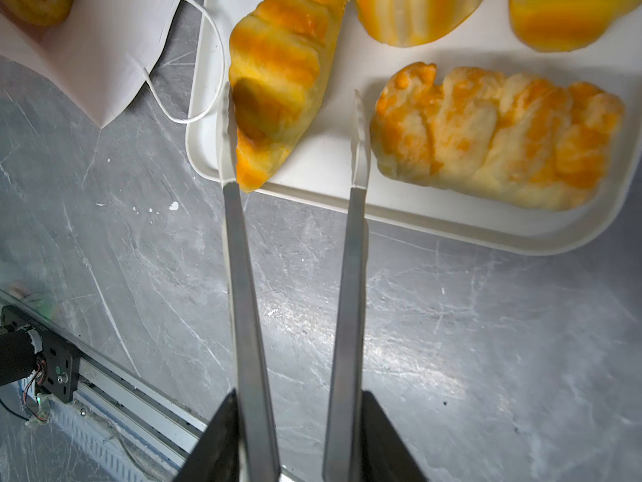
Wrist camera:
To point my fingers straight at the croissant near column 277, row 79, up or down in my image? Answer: up
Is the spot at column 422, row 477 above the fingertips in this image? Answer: no
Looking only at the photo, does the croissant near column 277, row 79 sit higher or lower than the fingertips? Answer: higher
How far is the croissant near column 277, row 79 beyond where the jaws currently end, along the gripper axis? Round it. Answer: 13 cm
